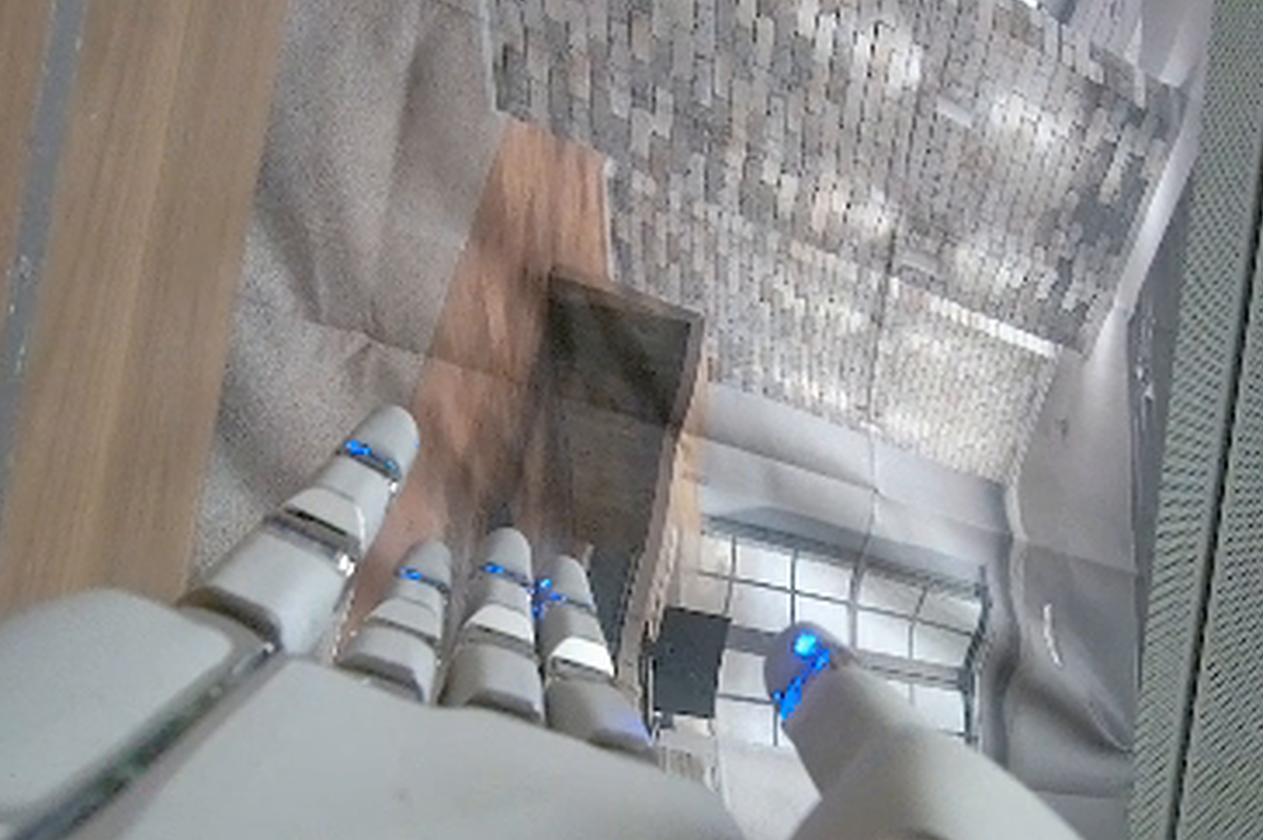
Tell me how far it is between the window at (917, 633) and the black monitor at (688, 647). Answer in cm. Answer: Approx. 21.8 cm
